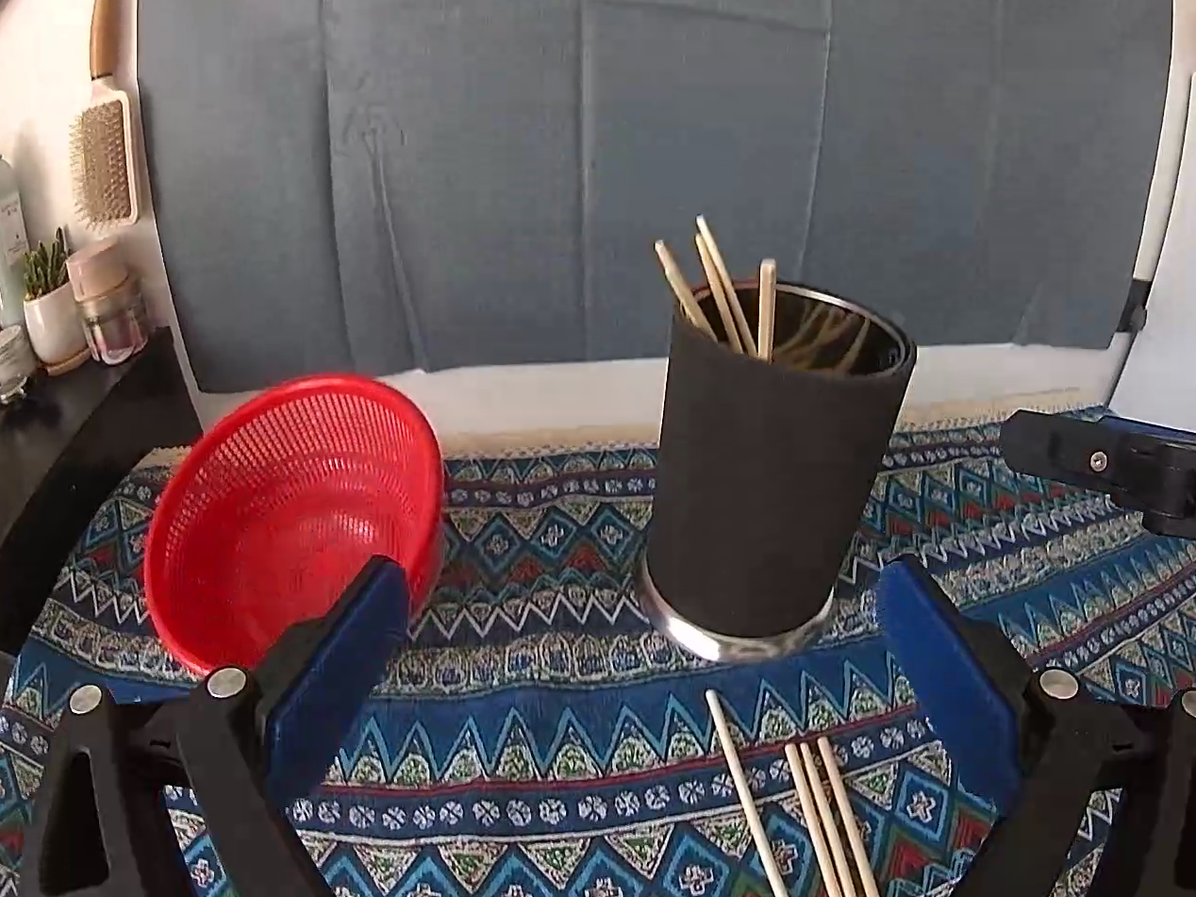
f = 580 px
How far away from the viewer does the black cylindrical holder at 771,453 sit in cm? 21.7 cm.
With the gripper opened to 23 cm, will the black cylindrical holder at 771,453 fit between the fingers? Yes.
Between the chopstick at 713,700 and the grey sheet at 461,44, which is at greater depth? The grey sheet.
